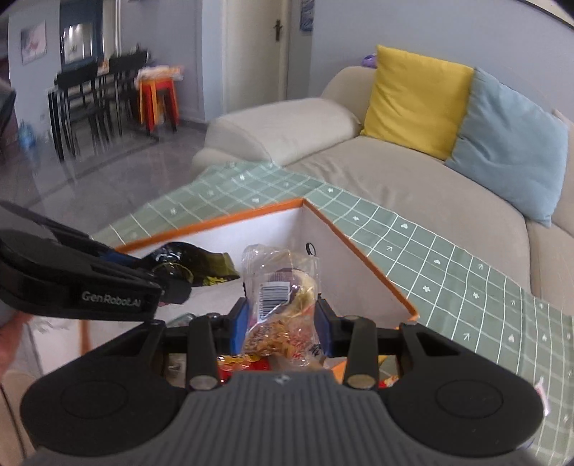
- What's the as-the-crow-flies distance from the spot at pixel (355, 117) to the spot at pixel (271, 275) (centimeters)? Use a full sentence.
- The distance separating the spot at pixel (355, 117) and the spot at pixel (271, 275) is roughly 111.4 cm.
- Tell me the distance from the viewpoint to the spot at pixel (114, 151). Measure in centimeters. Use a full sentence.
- Along the camera's viewing axis, the spot at pixel (114, 151) is 192.9 cm out.
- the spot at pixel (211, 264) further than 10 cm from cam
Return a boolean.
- true
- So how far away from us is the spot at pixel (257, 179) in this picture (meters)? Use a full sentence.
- The spot at pixel (257, 179) lies at roughly 0.637 m from the camera.
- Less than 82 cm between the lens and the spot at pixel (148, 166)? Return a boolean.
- false
